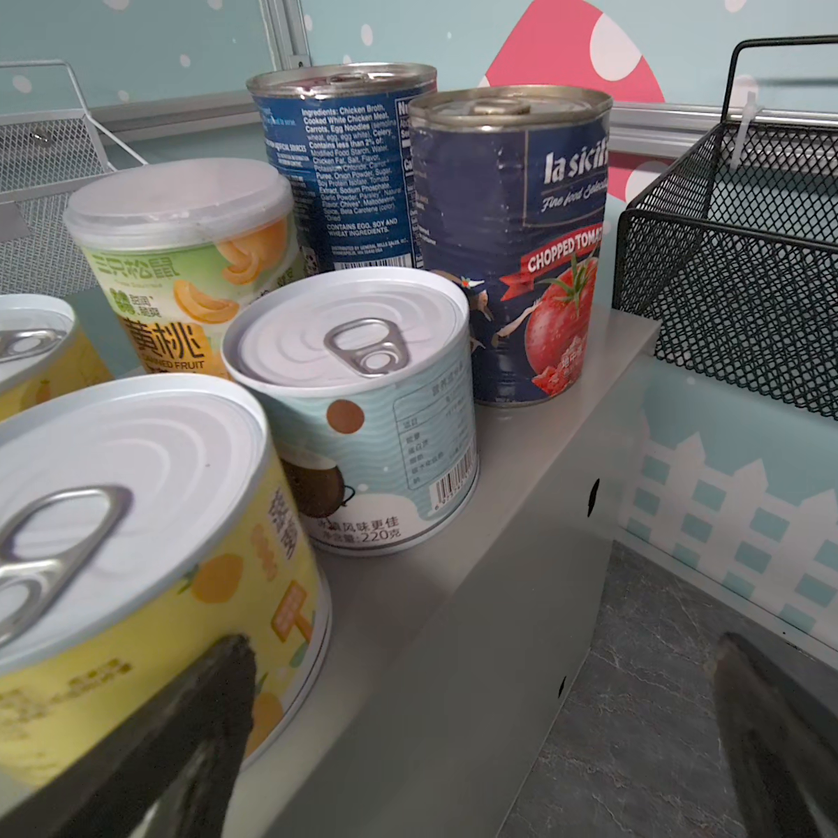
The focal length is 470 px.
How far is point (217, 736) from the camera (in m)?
0.08
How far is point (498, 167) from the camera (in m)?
0.15
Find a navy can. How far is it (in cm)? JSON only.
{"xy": [509, 146], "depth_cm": 14.8}
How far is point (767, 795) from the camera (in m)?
0.08
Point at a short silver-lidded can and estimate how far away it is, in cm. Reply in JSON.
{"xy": [350, 350], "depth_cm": 13.5}
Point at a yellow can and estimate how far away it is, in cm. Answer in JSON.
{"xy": [127, 484], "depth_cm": 9.8}
